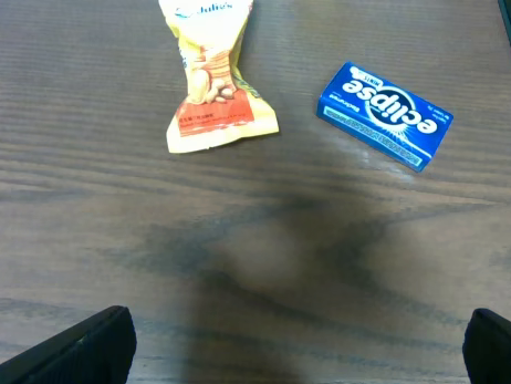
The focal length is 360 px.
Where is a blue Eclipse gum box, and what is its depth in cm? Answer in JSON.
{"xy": [372, 109], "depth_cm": 21.6}
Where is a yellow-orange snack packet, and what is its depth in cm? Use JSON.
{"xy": [223, 114], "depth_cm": 21.0}
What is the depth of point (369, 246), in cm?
20.7
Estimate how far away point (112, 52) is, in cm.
25.3
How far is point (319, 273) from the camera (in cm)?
19.9
